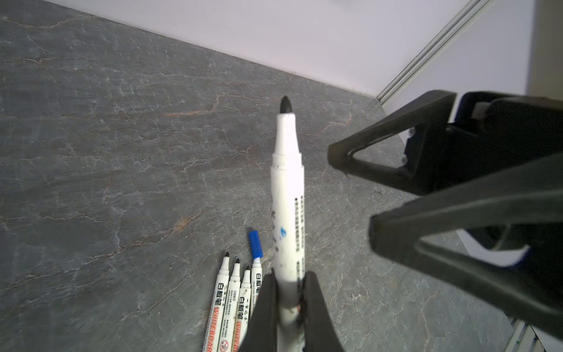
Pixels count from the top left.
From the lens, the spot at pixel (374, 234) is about 7.2 cm away.
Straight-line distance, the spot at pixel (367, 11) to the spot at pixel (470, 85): 37.8 cm.
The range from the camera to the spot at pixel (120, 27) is 35.0 cm.
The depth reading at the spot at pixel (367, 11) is 50.9 cm.
